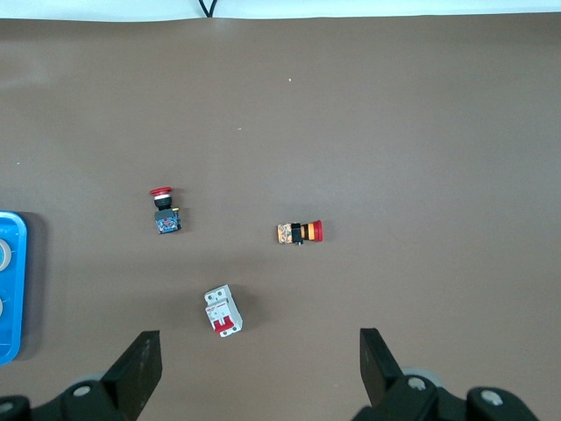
Compared with the jaws, the white circuit breaker seen at (223, 313) is off to the left.
Only counting the approach direction, the white circuit breaker seen at (223, 313) is forward of the fingertip plane by 0.368 m.
